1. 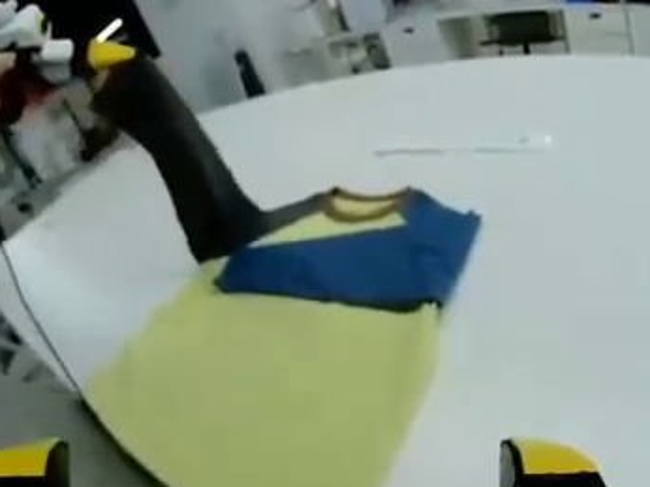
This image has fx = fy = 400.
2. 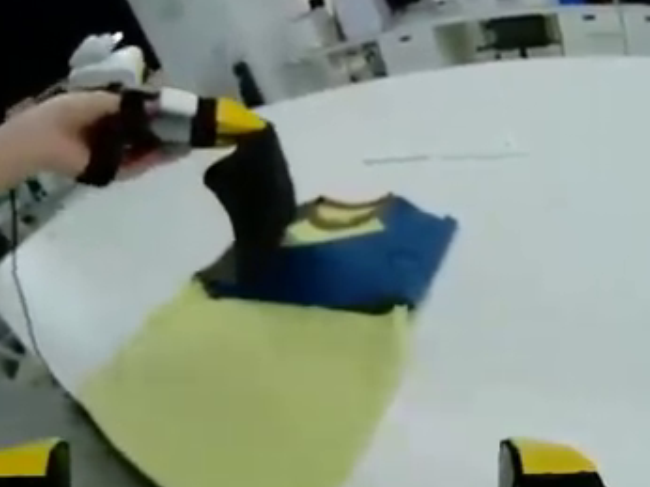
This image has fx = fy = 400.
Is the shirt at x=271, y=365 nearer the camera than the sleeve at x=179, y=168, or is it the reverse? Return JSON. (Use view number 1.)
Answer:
{"value": "shirt"}
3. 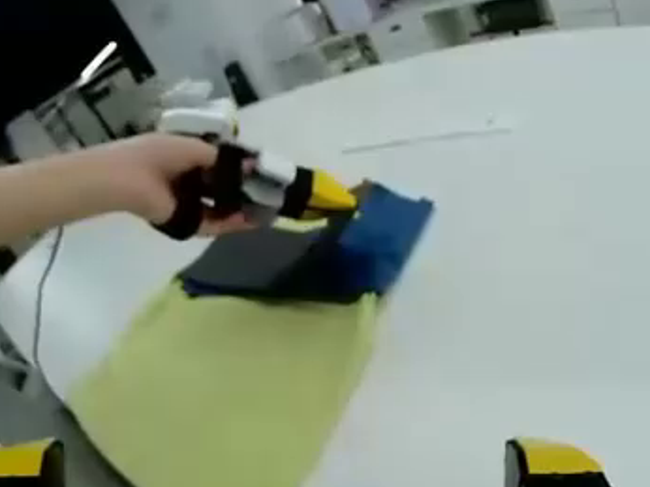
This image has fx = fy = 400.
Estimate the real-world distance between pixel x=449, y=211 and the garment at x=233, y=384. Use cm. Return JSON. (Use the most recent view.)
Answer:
{"value_cm": 28.3}
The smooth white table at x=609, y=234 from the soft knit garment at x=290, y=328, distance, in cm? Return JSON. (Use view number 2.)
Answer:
{"value_cm": 36.0}
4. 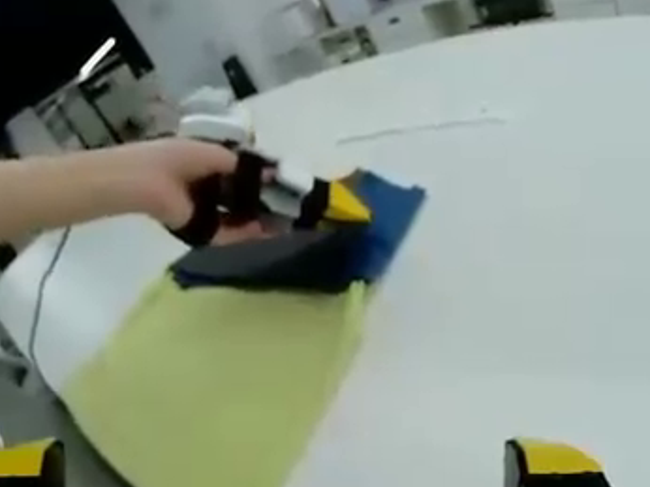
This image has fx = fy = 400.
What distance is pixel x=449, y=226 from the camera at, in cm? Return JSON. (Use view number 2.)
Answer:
{"value_cm": 44.5}
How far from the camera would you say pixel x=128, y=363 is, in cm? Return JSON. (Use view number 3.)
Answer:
{"value_cm": 43.5}
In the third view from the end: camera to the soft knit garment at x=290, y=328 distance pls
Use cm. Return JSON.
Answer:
{"value_cm": 40.8}
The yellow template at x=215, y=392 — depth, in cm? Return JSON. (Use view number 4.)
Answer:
{"value_cm": 32.4}
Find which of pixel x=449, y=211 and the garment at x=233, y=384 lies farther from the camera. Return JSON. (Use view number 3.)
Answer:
{"value": "pixel x=449, y=211"}
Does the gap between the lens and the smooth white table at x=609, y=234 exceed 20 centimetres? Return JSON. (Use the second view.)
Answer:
{"value": true}
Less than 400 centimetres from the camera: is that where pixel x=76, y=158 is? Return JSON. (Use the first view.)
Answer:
{"value": false}
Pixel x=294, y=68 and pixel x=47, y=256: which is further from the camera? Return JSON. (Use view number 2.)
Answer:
{"value": "pixel x=294, y=68"}
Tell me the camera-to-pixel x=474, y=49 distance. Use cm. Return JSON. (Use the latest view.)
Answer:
{"value_cm": 81.3}
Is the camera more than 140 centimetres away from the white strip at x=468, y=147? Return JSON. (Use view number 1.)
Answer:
{"value": false}
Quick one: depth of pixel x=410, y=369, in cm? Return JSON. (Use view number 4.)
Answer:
{"value_cm": 26.7}
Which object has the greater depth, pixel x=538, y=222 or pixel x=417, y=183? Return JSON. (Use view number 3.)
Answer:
{"value": "pixel x=417, y=183"}
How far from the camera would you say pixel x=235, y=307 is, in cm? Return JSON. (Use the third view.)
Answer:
{"value_cm": 43.7}
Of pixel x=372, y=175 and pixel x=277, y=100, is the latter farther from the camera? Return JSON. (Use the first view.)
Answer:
{"value": true}
